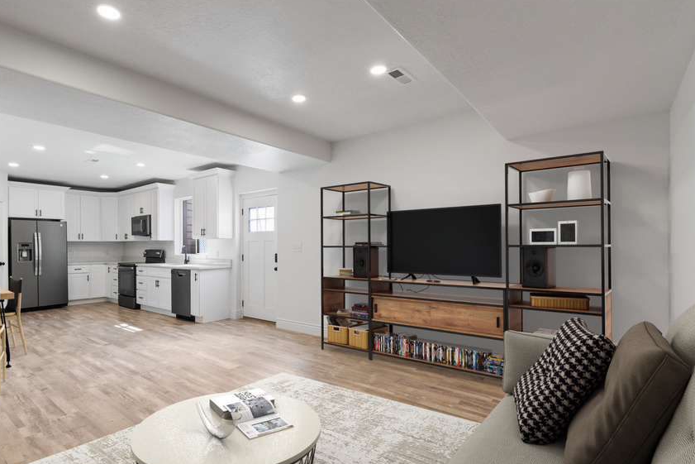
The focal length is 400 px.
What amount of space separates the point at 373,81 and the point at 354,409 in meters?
2.52

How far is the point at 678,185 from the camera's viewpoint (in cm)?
286

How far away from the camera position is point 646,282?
3.34 m

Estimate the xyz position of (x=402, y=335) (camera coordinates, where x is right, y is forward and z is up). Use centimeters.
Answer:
(55, 417, -107)

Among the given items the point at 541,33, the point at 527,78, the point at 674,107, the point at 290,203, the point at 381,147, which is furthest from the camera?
the point at 290,203

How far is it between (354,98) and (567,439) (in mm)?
3039

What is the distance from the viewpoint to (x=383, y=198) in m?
4.70

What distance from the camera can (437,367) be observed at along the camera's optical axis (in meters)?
3.88

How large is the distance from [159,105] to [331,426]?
271 cm

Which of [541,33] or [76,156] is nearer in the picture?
[541,33]

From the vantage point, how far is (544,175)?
378cm

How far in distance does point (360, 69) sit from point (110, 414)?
309 cm

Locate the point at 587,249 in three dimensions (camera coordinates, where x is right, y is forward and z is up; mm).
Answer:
(2010, 3564, -156)

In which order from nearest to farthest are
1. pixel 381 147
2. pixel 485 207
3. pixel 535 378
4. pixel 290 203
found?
pixel 535 378 → pixel 485 207 → pixel 381 147 → pixel 290 203

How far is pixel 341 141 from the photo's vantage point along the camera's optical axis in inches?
200

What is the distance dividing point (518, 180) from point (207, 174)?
4780 mm

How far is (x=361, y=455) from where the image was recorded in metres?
2.23

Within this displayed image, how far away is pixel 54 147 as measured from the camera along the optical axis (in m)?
5.02

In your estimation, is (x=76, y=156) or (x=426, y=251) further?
(x=76, y=156)

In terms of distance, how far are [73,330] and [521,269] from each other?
227 inches

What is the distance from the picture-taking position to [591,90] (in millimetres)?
2834

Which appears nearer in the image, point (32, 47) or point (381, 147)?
point (32, 47)

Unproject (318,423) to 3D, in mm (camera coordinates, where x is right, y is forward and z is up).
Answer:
(-135, 1791, -871)
